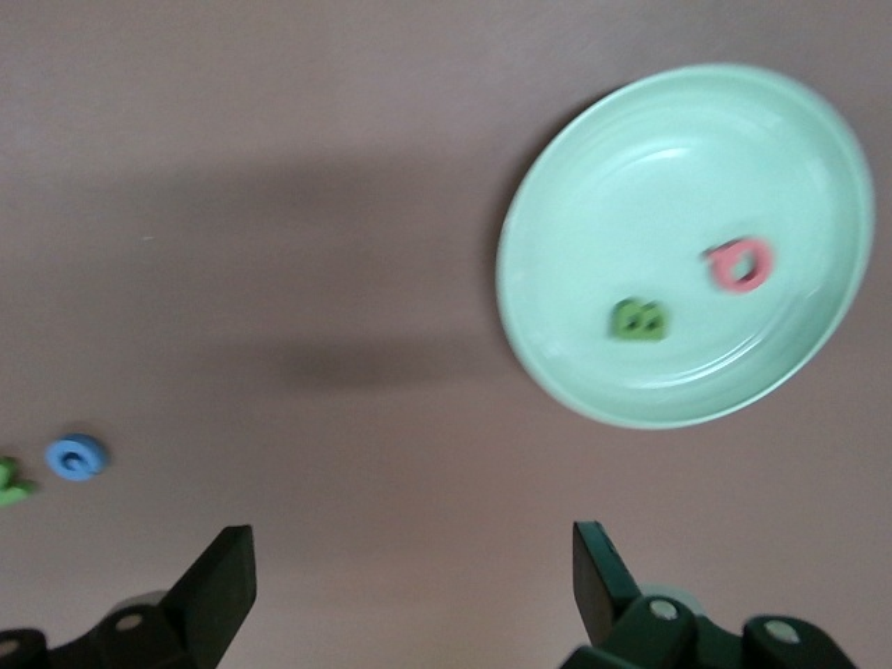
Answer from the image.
Measured across, the red letter at (736, 265) comes to 34 mm.
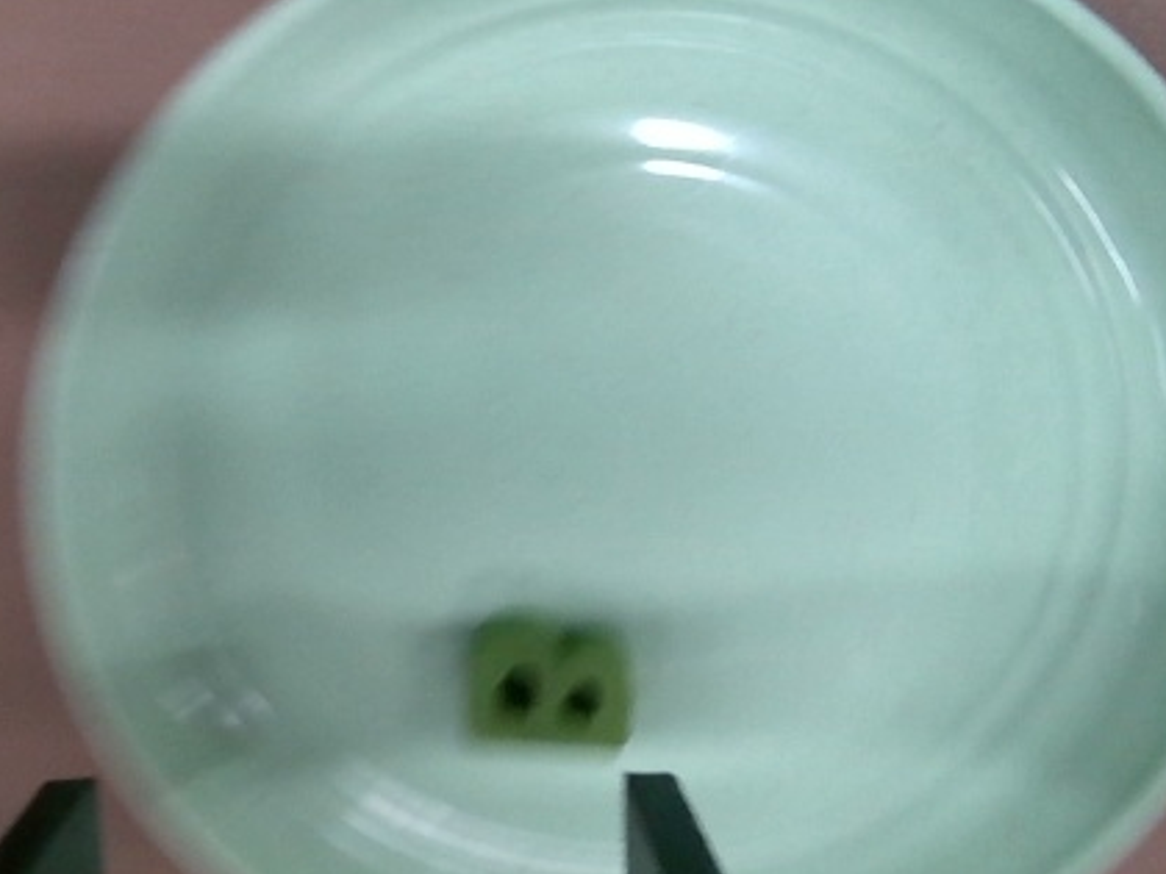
Measured across, the green letter block at (548, 678) comes to 30 mm.
